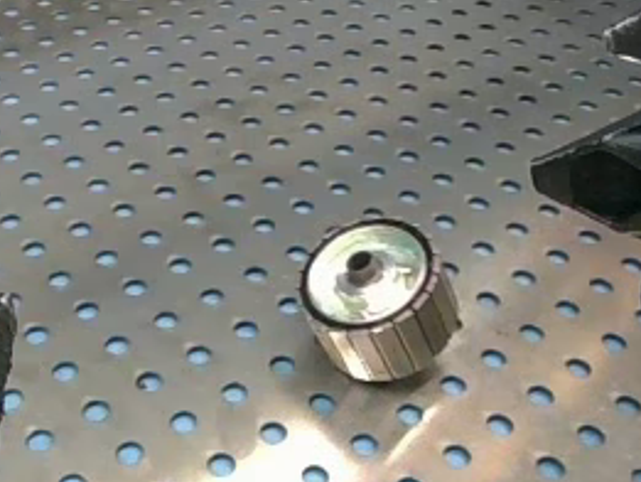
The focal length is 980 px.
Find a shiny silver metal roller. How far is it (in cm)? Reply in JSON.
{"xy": [379, 298], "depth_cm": 25.0}
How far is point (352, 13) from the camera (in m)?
0.401
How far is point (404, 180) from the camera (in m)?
0.324
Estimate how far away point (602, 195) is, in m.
0.186
